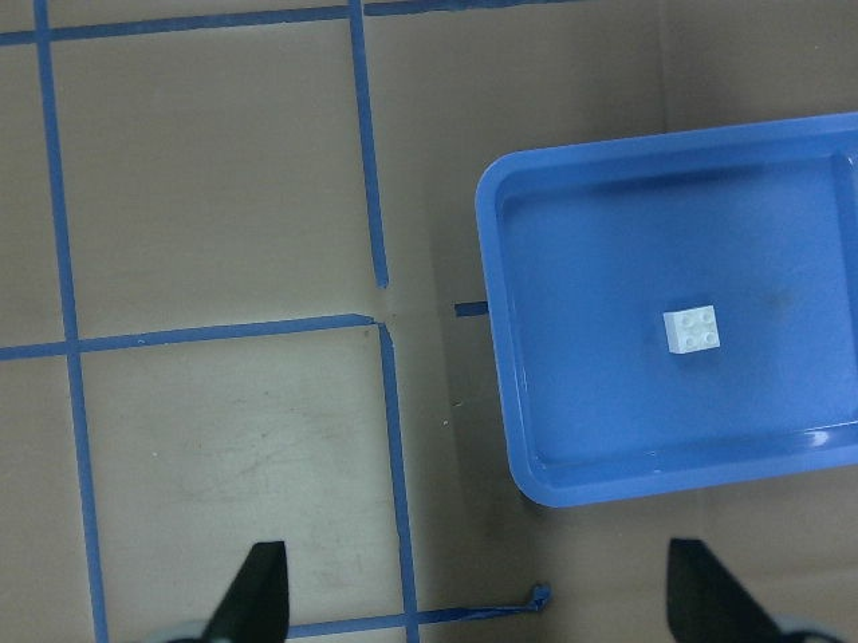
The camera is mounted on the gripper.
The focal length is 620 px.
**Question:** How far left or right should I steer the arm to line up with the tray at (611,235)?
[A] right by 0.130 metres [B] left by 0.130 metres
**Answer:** A

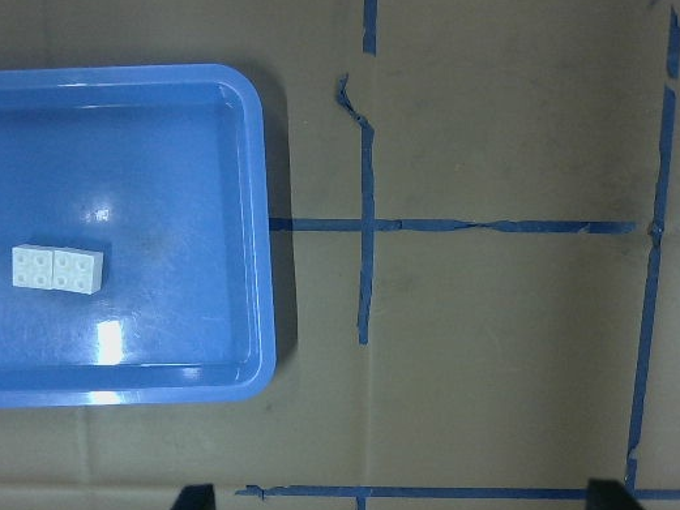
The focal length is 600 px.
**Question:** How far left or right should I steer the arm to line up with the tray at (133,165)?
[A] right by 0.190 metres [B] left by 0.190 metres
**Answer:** B

